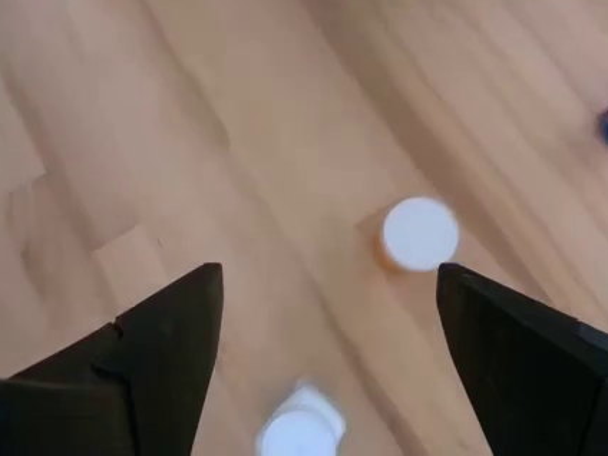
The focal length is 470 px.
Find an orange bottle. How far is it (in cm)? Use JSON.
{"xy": [418, 233], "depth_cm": 28.4}
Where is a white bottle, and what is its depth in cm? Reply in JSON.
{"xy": [298, 432], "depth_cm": 24.5}
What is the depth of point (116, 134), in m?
0.380
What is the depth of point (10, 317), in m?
0.350
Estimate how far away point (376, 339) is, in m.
0.335
